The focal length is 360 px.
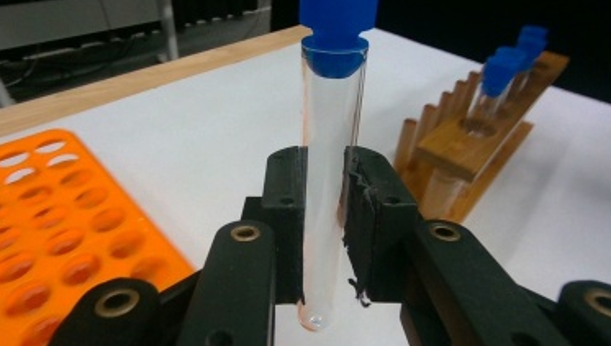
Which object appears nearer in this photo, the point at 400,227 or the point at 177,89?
the point at 400,227

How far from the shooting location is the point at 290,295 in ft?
0.290

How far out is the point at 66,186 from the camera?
20.5cm

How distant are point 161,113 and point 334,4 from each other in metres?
0.339

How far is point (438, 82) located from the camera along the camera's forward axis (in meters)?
0.479

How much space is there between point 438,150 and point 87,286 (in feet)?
0.623

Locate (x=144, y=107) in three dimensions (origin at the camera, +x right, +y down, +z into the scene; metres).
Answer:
(-0.170, -0.069, 0.366)

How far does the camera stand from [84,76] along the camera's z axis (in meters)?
1.679

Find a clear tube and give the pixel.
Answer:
(330, 173)

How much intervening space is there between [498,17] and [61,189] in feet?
3.371

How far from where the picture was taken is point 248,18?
8.314ft

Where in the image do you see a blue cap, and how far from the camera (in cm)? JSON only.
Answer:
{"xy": [339, 7], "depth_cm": 6.1}

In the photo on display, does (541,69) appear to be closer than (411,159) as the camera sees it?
No

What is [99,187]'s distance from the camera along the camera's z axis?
8.10 inches

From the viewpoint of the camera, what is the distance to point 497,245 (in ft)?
0.874

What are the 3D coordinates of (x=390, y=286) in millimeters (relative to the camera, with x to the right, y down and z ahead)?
(17, 22, 71)

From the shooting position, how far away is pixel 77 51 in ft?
6.131

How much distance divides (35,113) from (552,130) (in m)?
0.574

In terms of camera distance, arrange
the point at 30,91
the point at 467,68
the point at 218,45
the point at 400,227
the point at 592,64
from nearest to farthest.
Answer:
1. the point at 400,227
2. the point at 467,68
3. the point at 592,64
4. the point at 30,91
5. the point at 218,45
